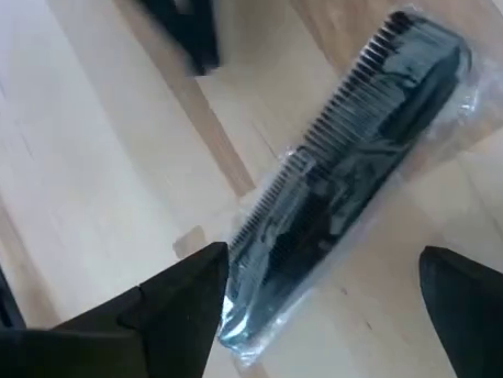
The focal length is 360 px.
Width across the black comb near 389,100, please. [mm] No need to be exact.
roughly 30 mm
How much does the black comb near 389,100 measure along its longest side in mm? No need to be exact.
roughly 120 mm
